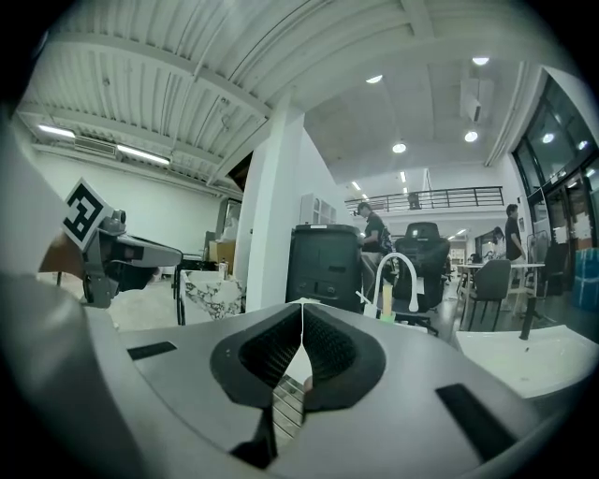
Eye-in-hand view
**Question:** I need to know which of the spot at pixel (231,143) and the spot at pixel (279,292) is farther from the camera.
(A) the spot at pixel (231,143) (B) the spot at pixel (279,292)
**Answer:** (A)

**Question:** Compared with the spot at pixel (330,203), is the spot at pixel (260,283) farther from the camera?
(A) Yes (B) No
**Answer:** (B)

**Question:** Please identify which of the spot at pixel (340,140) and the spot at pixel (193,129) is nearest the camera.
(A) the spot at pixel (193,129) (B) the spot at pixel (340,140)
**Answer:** (A)

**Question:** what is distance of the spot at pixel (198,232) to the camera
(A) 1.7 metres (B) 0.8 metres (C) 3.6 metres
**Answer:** (C)

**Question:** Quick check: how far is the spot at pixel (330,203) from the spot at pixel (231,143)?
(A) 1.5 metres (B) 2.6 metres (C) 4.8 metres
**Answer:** (B)

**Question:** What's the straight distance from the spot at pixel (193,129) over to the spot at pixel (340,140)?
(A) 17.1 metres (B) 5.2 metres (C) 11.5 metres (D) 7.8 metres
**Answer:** (B)

